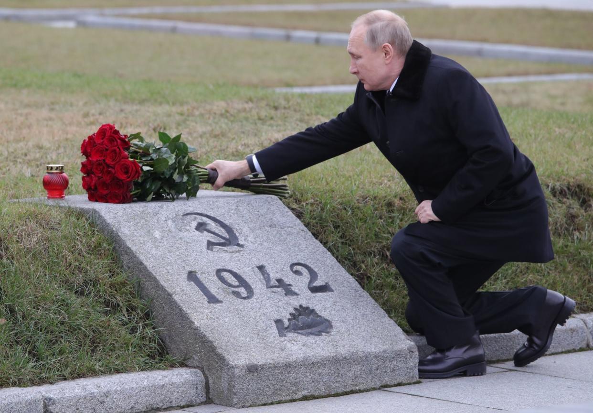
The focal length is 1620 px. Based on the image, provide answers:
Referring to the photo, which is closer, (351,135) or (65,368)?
(65,368)

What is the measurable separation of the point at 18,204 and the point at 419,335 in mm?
2083

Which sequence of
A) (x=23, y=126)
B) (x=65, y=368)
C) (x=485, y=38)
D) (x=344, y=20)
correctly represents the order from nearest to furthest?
1. (x=65, y=368)
2. (x=23, y=126)
3. (x=485, y=38)
4. (x=344, y=20)

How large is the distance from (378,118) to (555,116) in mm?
7883

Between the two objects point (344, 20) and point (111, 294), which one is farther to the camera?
point (344, 20)

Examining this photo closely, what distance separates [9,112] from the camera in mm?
13947

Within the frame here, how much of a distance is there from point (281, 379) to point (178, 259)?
0.96 meters

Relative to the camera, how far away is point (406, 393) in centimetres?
691

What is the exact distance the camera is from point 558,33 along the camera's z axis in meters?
36.6

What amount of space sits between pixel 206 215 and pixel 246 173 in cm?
47

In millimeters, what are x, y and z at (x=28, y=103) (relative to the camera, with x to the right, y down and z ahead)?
(-2475, -954, 14972)

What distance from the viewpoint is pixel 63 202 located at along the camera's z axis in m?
7.94

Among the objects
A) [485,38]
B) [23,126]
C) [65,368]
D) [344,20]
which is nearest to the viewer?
[65,368]

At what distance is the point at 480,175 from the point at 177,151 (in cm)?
178

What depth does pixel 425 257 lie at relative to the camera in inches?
286

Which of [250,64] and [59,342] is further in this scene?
[250,64]

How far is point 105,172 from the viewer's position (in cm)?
766

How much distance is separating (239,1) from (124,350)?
151ft

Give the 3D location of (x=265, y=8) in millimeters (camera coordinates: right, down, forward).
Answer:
(-906, -5821, 47704)

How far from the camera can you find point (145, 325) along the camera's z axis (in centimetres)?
723

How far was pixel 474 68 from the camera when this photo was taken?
2550 cm

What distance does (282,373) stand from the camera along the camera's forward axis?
21.7 ft

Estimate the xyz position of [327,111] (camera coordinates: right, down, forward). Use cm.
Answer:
(29, -88, 1503)
